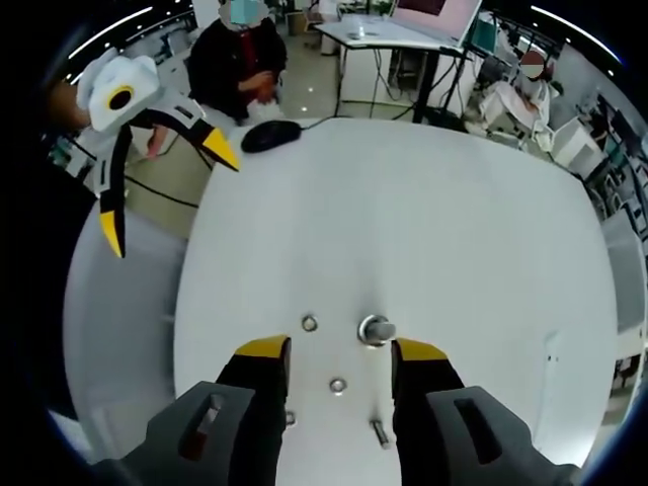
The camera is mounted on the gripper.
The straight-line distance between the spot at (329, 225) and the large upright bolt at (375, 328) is 149 mm.
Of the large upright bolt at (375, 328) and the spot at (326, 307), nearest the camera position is the large upright bolt at (375, 328).
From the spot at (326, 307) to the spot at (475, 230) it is 243 mm.
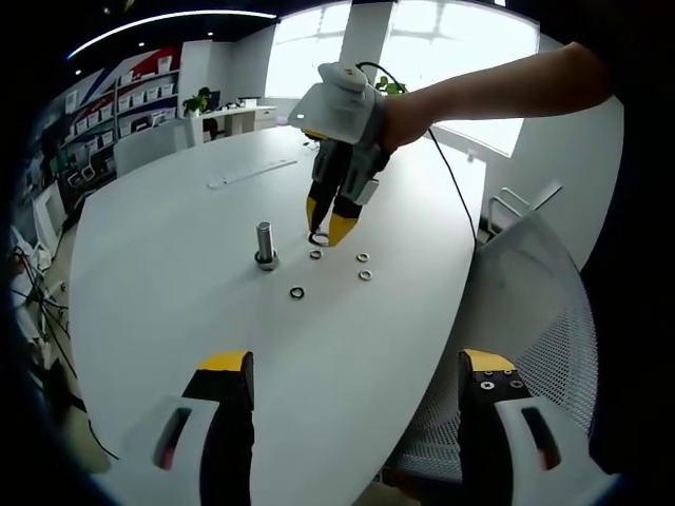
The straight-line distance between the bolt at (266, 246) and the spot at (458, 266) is 323 mm.
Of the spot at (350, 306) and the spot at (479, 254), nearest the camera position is the spot at (350, 306).
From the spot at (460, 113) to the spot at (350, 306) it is 271 mm.
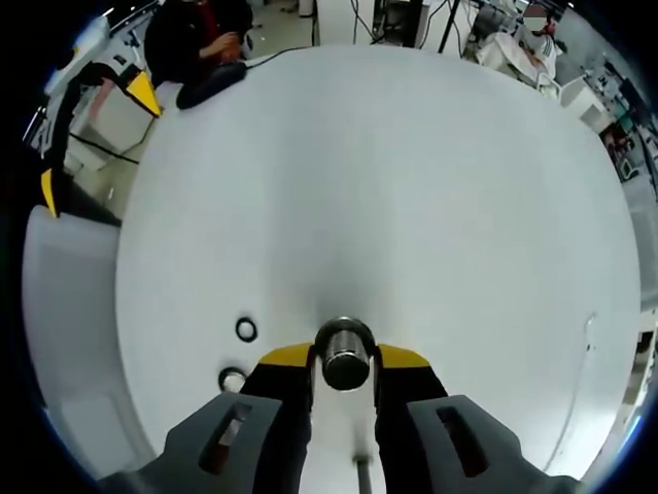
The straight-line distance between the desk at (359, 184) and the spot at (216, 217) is 122 mm.
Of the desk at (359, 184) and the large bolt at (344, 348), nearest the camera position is the large bolt.
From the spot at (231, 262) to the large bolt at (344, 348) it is 115 mm.
